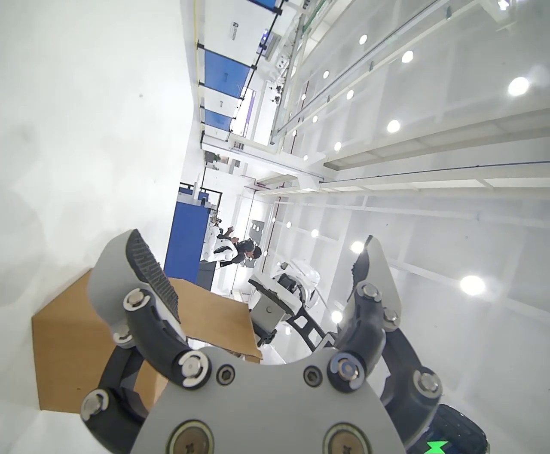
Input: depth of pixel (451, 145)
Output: 475.6 cm.
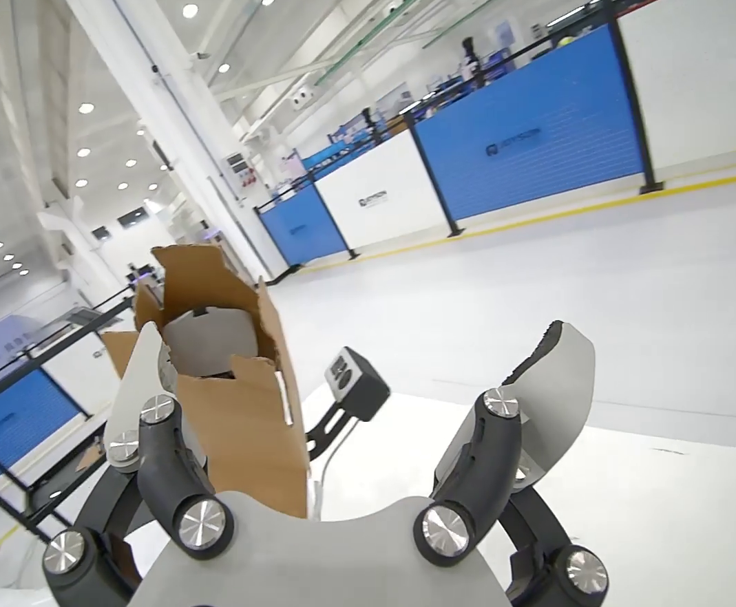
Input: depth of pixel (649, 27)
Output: 187.8 cm.
